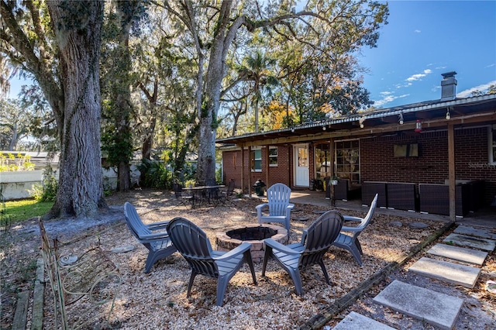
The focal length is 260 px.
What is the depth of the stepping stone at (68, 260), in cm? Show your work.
Edges: (59, 262), (77, 258)
Real span ≈ 30.7 cm
Span in pixels = √((77 − 59)² + (262 − 258)²) = 18 px
Distance = focal length × real span ÷ span in pixels = 260 × 30.7 ÷ 18 = 443.4 cm
